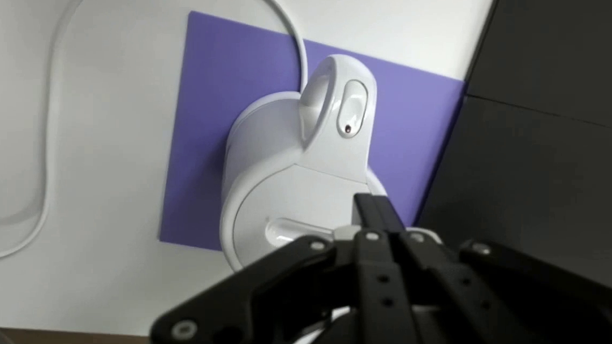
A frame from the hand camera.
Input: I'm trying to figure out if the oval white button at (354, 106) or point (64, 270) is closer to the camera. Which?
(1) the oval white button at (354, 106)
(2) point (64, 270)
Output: 1
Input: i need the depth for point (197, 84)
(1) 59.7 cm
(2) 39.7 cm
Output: 2
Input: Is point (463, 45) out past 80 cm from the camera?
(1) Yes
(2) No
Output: 2
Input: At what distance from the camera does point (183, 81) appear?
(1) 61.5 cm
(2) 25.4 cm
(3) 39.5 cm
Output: 3
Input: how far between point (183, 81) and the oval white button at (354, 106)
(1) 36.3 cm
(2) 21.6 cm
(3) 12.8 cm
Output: 2
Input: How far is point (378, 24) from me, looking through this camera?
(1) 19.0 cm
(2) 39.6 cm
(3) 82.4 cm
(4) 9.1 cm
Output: 2
